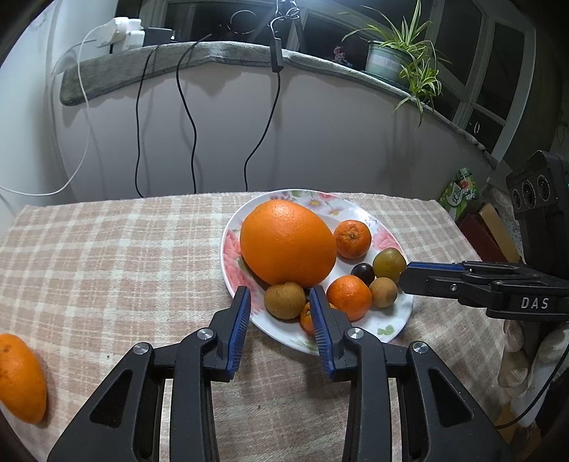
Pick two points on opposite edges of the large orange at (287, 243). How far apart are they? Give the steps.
Actual size ~ 7.1 cm
Edge pixels: (239, 239), (335, 247)
Size in pixels = sqrt((335 - 239)**2 + (247 - 239)**2) = 96 px
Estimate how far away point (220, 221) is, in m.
0.229
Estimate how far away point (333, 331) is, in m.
0.080
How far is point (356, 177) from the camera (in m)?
0.535
